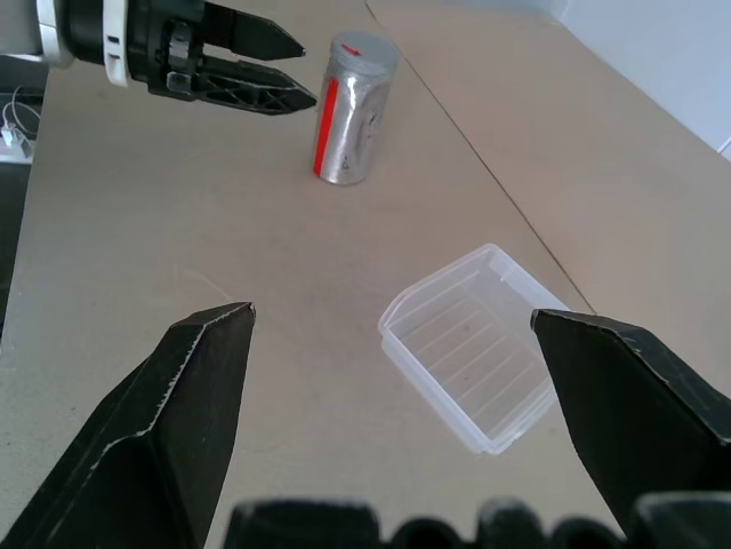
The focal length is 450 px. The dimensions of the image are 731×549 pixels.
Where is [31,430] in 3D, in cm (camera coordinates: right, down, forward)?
(-16.2, 7.6, 21.9)

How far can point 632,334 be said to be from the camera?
7.6 centimetres

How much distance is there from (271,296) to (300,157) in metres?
0.16

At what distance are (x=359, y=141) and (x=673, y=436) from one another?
0.33 m

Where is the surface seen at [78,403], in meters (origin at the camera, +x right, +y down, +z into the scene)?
(-0.147, 0.066, 0.232)

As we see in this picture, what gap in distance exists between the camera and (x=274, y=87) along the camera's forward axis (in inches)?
10.98

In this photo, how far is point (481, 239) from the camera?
0.39 metres

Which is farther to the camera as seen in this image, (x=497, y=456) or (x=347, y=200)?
(x=347, y=200)

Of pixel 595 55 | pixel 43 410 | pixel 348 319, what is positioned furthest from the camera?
pixel 595 55

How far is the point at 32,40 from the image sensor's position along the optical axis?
23.9 centimetres

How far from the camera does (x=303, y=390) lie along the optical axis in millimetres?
265

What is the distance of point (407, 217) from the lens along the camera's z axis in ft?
1.27

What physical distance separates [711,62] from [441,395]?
25.34 inches

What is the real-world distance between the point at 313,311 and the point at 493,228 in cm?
19.6

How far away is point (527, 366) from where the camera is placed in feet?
1.03

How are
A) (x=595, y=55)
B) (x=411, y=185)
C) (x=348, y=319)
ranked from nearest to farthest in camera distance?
1. (x=348, y=319)
2. (x=411, y=185)
3. (x=595, y=55)

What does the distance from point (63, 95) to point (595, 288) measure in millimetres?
486

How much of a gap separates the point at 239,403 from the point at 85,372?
0.639 feet

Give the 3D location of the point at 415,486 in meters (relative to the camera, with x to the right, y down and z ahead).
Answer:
(0.029, 0.114, 0.243)

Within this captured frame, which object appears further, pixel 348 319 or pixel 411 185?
pixel 411 185

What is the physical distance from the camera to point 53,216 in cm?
30.2

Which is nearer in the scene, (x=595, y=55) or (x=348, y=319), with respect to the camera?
(x=348, y=319)

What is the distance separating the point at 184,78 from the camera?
10.36 inches
